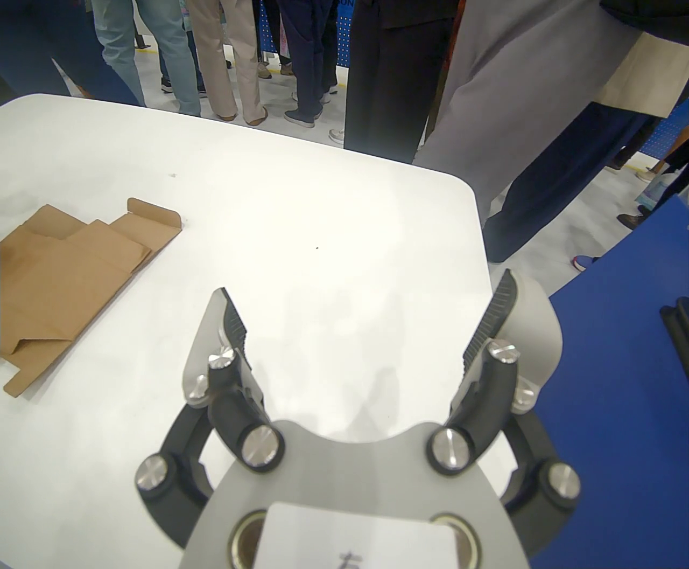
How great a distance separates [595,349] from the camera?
0.308m

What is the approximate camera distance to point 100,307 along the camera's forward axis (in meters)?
0.231

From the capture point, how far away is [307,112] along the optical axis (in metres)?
1.814

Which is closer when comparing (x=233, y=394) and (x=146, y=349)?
(x=233, y=394)

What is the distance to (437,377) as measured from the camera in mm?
250

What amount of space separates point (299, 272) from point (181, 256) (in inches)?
5.61

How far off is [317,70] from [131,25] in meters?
1.015

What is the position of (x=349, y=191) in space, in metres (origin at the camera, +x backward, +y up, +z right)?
(-0.415, 0.123, -0.015)

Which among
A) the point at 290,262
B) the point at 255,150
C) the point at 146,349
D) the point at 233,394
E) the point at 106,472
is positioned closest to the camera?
the point at 233,394

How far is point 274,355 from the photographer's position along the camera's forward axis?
0.786ft

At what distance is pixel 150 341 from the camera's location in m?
0.227

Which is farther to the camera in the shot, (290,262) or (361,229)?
(361,229)

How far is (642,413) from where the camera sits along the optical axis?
0.751ft

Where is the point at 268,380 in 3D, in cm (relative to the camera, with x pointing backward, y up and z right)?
(-22.5, -10.1, -8.1)

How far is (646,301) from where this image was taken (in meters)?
0.269

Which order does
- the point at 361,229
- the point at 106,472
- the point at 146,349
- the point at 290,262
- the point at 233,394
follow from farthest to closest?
1. the point at 361,229
2. the point at 290,262
3. the point at 146,349
4. the point at 106,472
5. the point at 233,394

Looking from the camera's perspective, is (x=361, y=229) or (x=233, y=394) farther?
(x=361, y=229)

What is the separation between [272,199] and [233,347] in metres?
0.329

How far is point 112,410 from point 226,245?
19.6cm

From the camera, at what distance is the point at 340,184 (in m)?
0.423

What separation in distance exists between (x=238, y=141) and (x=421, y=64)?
21.80 inches

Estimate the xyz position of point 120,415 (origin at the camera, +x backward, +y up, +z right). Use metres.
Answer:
(-0.187, -0.121, -0.197)

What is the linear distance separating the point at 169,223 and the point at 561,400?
54.4 centimetres
